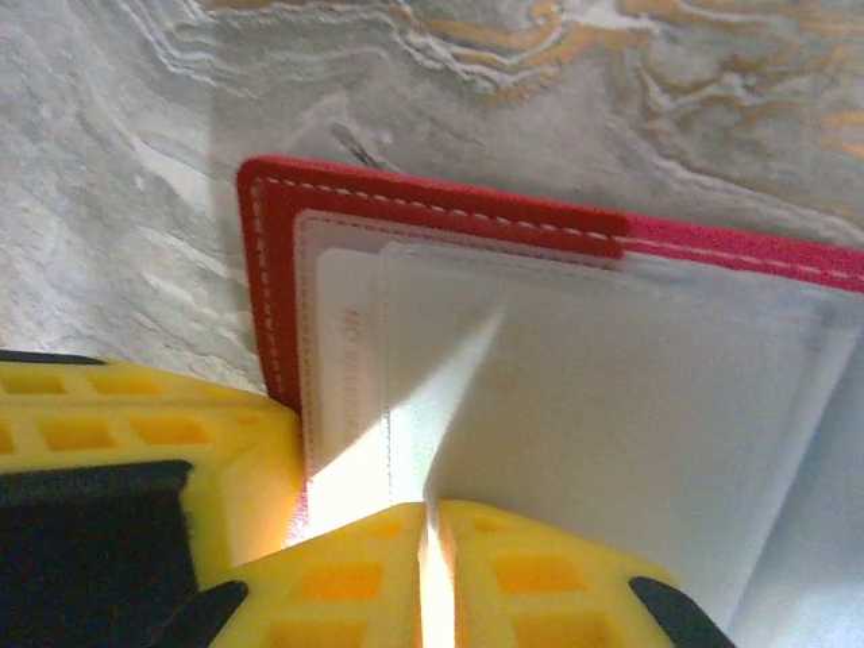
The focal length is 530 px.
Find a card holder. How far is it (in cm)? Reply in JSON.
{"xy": [618, 378], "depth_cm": 7.2}
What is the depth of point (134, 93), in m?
0.092
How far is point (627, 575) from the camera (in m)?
0.064
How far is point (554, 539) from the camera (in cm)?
7.4
